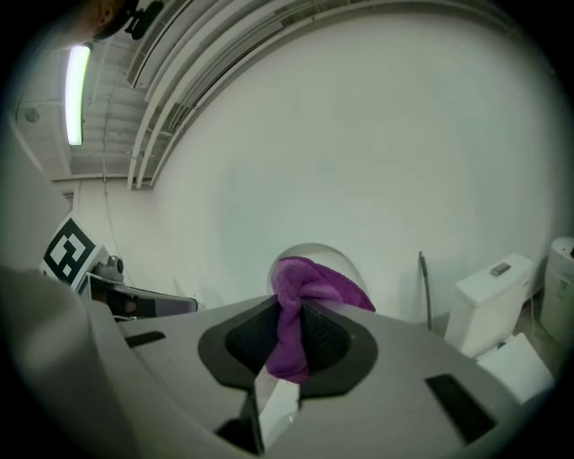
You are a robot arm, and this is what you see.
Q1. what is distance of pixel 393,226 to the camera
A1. approximately 31.5 centimetres

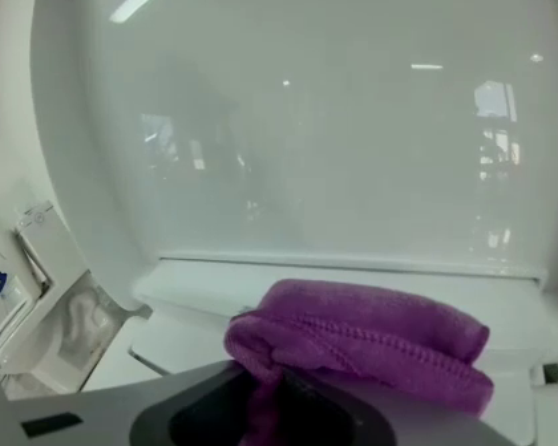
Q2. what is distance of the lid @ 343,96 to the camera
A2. approximately 9.3 centimetres

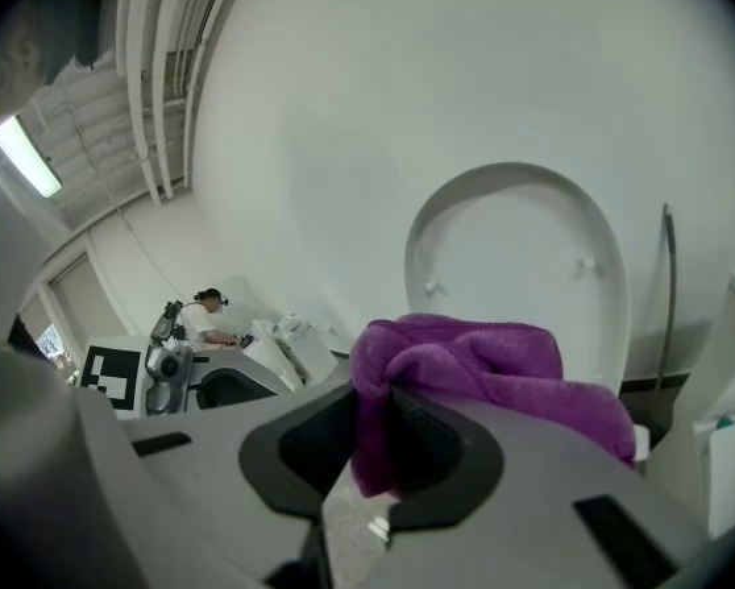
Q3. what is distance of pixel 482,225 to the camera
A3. approximately 28.2 centimetres

